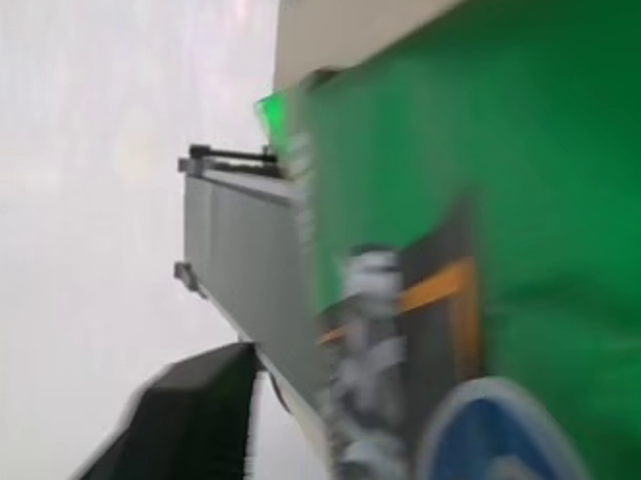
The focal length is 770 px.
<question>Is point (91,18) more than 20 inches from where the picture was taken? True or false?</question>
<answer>true</answer>
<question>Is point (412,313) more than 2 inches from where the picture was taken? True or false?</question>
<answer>true</answer>
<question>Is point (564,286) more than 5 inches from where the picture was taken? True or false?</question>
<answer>false</answer>
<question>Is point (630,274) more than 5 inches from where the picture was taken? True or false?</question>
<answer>false</answer>
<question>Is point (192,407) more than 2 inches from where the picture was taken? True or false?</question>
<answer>true</answer>
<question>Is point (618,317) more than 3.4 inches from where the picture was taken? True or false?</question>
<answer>false</answer>
